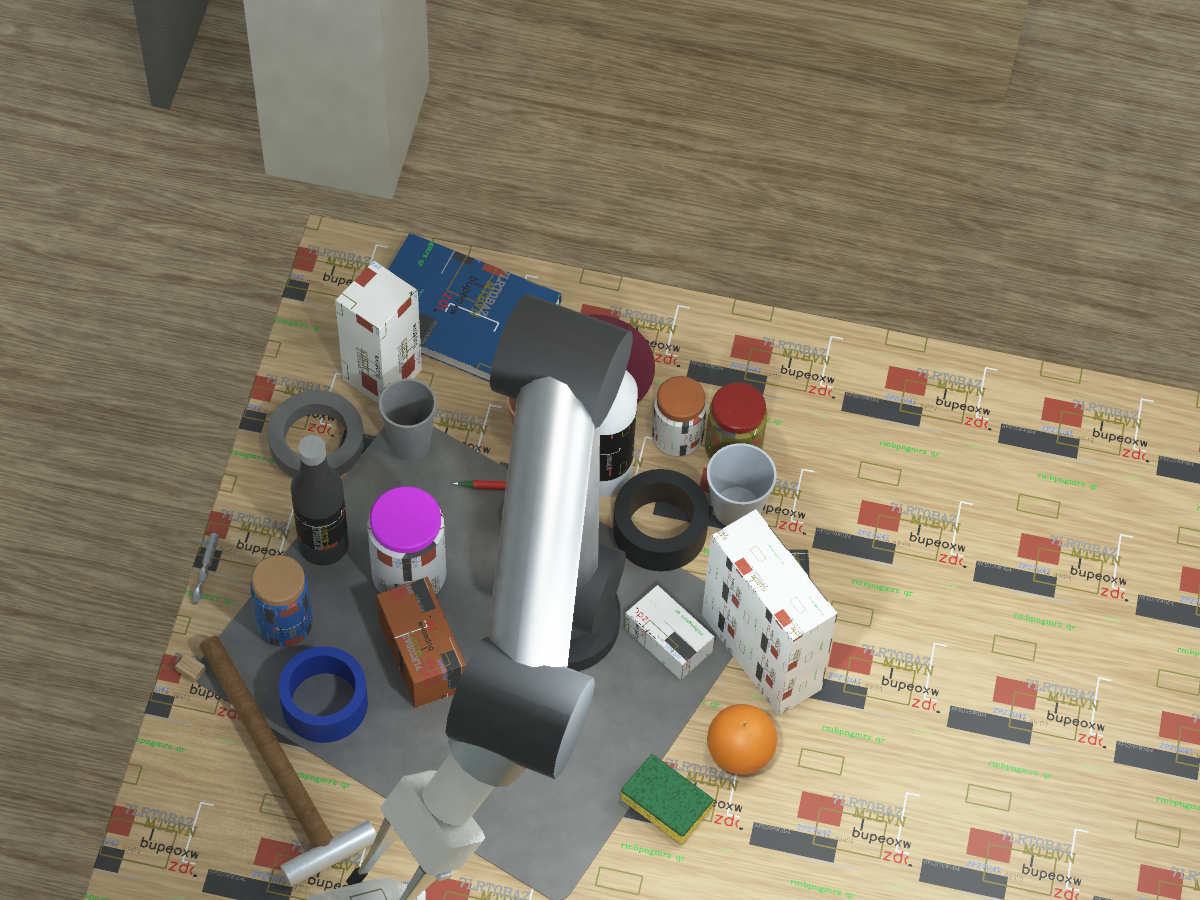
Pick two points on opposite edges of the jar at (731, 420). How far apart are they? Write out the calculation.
Actual size ≈ 6.7 cm
Edges: (708, 418), (765, 425)
Size in pixels = √((765 - 708)² + (425 - 418)²) = 57 px
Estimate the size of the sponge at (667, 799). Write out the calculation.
Actual size ≈ 9.2 cm
Edges: (634, 774), (699, 823)
Size in pixels = √((699 - 634)² + (823 - 774)²) = 81 px
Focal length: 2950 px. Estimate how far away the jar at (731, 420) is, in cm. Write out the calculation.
Depth = focal length × actual size / size in pixels = 2950 × 6.7 / 57 = 346.8 cm
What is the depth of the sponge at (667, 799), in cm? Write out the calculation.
Depth = focal length × actual size / size in pixels = 2950 × 9.2 / 81 = 335.1 cm
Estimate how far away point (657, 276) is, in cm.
475.6
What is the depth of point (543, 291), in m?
3.674
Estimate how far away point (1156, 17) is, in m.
5.042
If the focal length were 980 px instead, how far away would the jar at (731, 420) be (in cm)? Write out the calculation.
Depth = focal length × actual size / size in pixels = 980 × 6.7 / 57 = 115.2 cm
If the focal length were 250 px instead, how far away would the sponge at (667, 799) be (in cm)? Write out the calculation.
Depth = focal length × actual size / size in pixels = 250 × 9.2 / 81 = 28.4 cm
